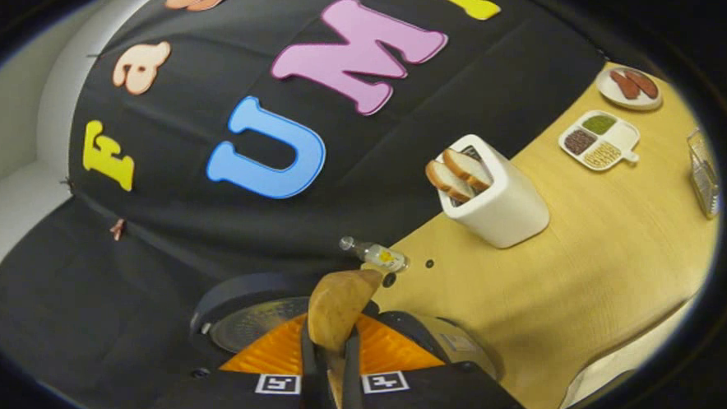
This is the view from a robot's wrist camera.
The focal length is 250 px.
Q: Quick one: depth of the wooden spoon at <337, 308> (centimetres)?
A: 11.1 cm
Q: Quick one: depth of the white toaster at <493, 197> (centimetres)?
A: 31.0 cm
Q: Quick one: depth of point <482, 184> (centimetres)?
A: 33.9 cm
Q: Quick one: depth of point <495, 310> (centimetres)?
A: 32.5 cm
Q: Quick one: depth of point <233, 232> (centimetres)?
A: 70.9 cm
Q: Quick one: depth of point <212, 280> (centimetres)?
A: 74.2 cm
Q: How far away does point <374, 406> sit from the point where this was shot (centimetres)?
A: 4.8 cm
